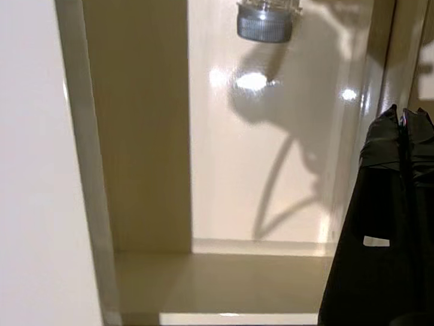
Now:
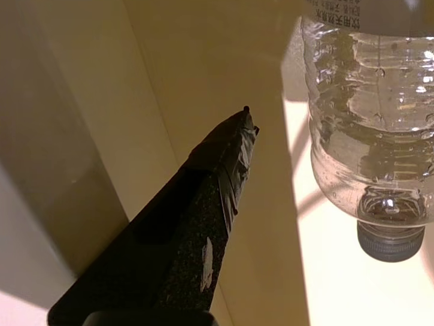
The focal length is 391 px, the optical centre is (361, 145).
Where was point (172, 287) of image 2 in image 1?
on the gripper
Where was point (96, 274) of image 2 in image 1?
on the gripper
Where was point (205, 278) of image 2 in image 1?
on the gripper
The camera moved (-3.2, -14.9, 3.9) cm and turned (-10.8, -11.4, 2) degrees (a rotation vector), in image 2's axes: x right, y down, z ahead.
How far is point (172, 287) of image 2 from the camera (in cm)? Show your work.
In image 1: it moves with the camera, so can't triangulate
Estimated depth ≈ 6.6 cm
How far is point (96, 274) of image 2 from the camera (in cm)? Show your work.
In image 1: it moves with the camera, so can't triangulate
Estimated depth ≈ 6.5 cm
